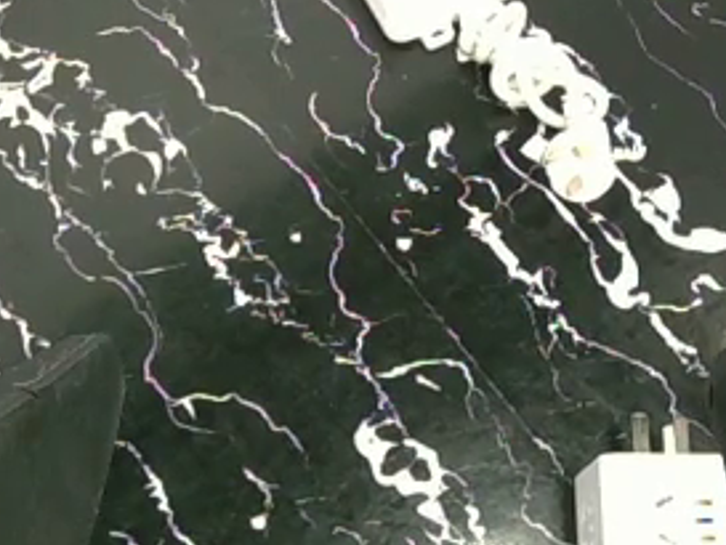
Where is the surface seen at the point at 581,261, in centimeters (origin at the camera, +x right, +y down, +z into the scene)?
(9.9, -0.5, 46.7)

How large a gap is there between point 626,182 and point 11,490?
0.405 metres

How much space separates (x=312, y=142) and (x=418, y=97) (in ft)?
0.184

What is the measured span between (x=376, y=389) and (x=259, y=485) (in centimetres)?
6.3

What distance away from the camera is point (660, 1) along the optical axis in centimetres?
51.3

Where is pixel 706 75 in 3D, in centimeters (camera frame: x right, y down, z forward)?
(16.9, -9.7, 49.8)

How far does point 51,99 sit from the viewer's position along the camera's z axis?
0.500m

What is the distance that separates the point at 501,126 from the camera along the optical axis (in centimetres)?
49.1

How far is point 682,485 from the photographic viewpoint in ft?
1.228

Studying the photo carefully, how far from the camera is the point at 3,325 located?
462 mm

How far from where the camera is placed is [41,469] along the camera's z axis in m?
0.123

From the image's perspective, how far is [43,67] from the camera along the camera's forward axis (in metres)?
0.506

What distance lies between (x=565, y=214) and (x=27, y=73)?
265 millimetres

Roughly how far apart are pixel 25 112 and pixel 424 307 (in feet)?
0.691

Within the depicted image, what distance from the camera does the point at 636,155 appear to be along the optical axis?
0.485m

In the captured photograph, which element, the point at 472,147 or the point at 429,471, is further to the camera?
the point at 472,147

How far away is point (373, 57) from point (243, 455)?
20.0cm

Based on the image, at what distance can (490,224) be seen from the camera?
474 millimetres

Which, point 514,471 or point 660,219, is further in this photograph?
point 660,219

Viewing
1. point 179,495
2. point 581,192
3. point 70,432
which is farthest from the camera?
point 581,192

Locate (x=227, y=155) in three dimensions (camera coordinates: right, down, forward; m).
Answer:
(-0.063, -0.055, 0.488)

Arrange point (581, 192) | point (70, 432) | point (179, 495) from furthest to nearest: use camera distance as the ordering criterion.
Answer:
point (581, 192) > point (179, 495) > point (70, 432)

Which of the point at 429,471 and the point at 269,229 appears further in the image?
the point at 269,229
